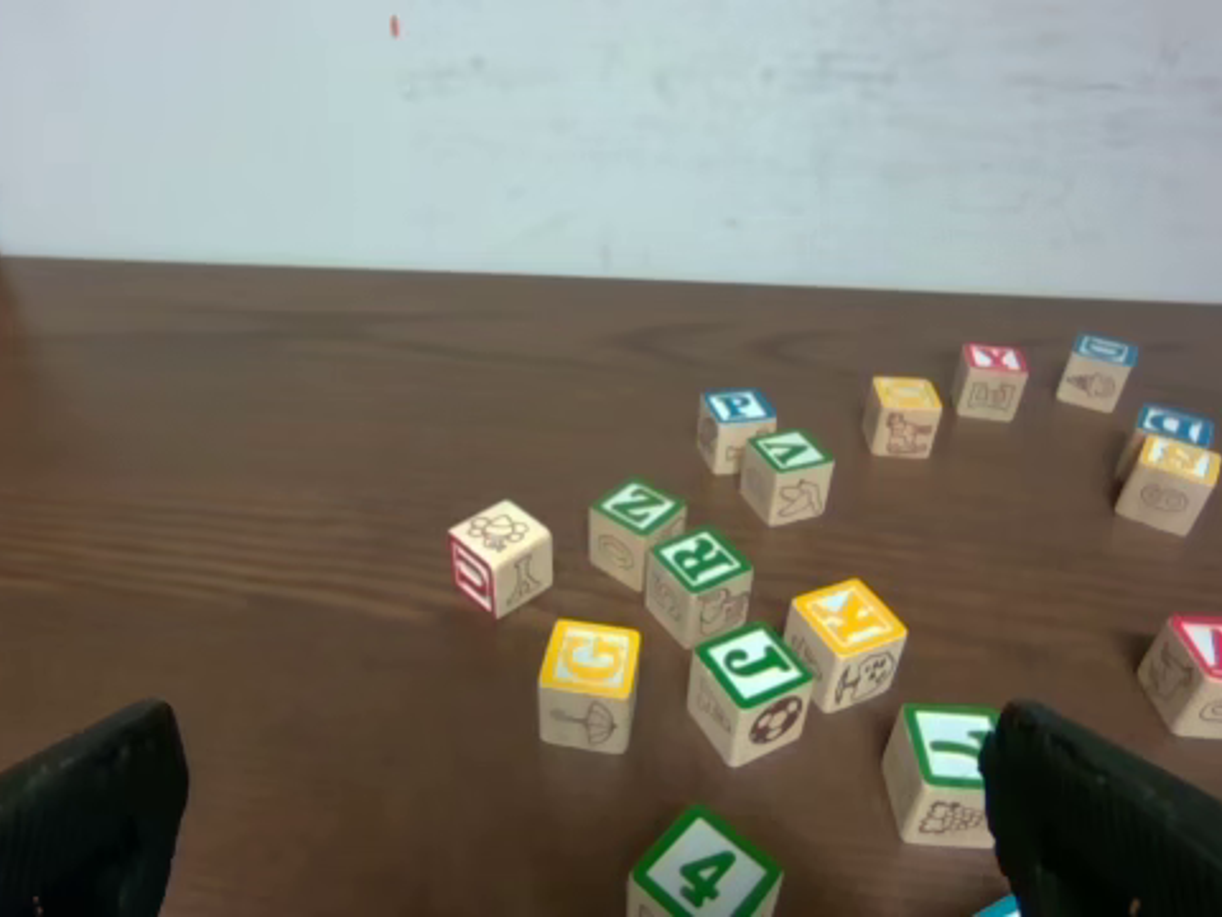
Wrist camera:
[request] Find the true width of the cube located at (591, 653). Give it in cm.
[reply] 3.1 cm
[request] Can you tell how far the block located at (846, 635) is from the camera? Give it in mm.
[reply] 283 mm
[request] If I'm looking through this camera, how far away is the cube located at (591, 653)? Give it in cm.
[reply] 27.6 cm
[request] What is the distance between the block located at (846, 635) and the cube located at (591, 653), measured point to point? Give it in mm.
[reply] 88 mm
